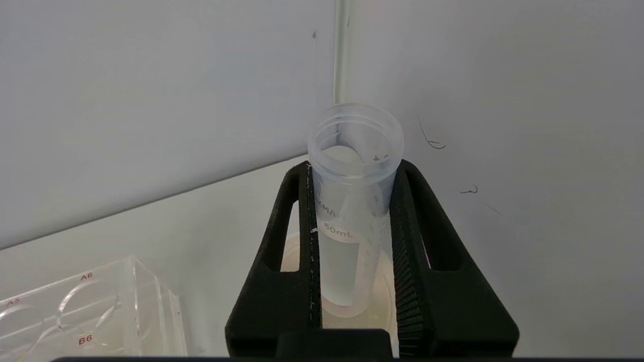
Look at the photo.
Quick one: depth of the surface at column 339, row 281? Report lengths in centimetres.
Somewhere near 18.6 cm.
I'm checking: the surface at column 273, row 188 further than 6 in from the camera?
yes
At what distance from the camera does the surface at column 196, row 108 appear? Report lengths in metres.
About 0.263 m.
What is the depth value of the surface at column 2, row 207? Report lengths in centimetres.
The camera is 25.4 cm from the surface at column 2, row 207.
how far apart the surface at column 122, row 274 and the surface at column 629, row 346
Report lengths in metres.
~0.249 m
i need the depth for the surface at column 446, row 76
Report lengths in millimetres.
The camera is 180 mm from the surface at column 446, row 76.
